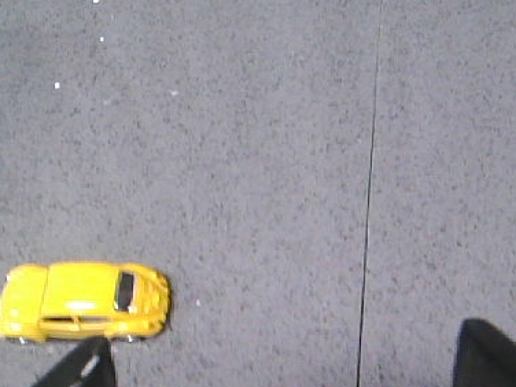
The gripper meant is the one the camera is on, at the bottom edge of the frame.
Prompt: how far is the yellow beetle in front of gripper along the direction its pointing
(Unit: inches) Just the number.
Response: 10.1

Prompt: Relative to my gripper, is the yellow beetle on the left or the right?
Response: left

